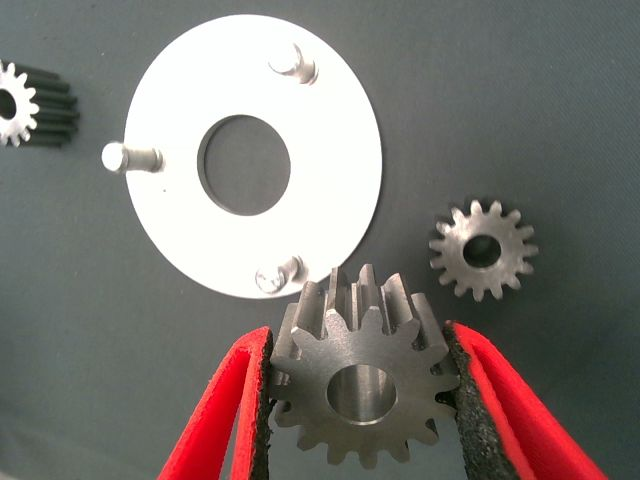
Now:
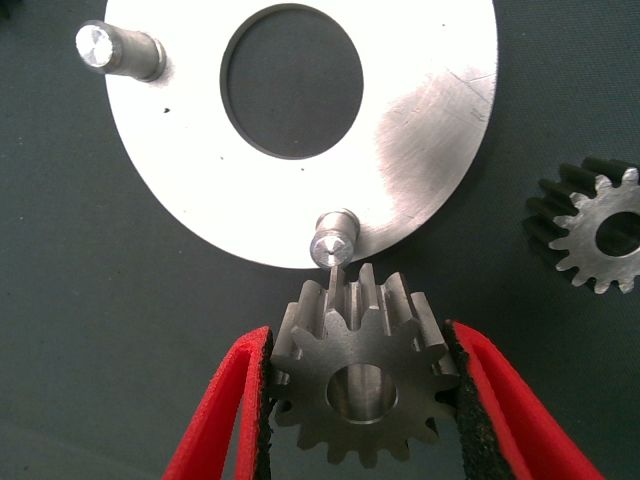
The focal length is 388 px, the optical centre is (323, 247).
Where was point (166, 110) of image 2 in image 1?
[164, 190]
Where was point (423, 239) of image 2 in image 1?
[354, 269]
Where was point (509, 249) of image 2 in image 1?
[422, 272]
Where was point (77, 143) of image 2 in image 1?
[110, 218]
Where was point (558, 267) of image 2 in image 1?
[441, 282]
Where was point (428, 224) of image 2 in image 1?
[356, 257]
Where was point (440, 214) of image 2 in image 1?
[363, 248]
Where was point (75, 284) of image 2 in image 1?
[110, 321]
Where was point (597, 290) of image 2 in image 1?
[476, 298]
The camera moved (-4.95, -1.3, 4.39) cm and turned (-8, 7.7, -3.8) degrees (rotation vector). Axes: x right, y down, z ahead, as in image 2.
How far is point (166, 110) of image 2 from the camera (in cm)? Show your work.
In image 1: (164, 190)
Lens distortion: small
Without the rotation = (164, 190) rotated by (8, -7.7, 3.8) degrees = (99, 113)
Disparity in x = 99 - 166 = -67 px
Pixels from centre = 99 - 323 = -224 px
Depth = (focal length × move right - pixels from centre × move ahead) / disparity = (388 × (-4.95) - (-224) × 4.39) / (-67) = (-1920.6 - (-983.36)) / (-67) = -937.24 / (-67) = 14.0 cm
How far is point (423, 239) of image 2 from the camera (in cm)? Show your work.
In image 1: (354, 269)
Lens distortion: small
Without the rotation = (354, 269) rotated by (8, -7.7, 3.8) degrees = (302, 215)
Disparity in x = 302 - 423 = -121 px
Pixels from centre = 302 - 323 = -21 px
Depth = (focal length × move right - pixels from centre × move ahead) / disparity = (388 × (-4.95) - (-21) × 4.39) / (-121) = (-1920.6 - (-92.19)) / (-121) = -1828.41 / (-121) = 15.1 cm
